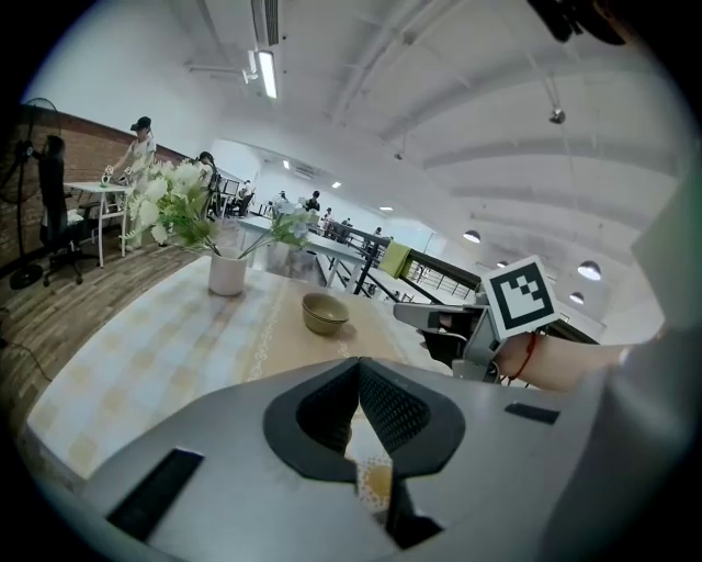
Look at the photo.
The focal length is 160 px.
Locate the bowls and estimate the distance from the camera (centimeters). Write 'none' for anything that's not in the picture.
[325, 312], 41.2 cm
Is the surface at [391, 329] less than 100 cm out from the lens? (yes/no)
Yes
